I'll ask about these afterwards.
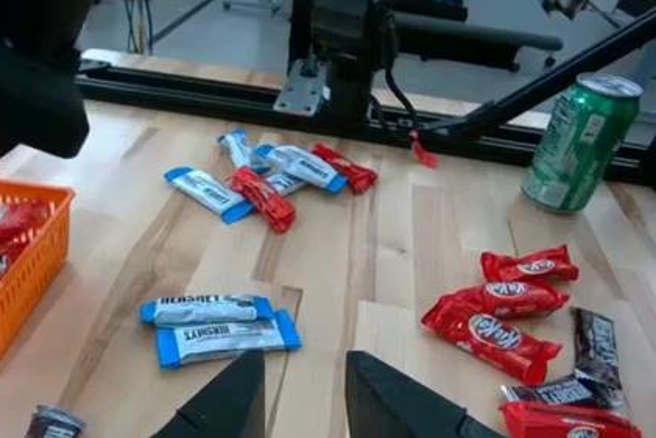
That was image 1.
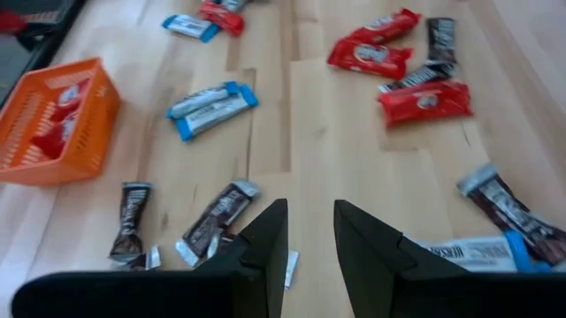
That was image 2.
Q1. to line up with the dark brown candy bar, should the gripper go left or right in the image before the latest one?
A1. left

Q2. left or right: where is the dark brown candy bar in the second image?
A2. left

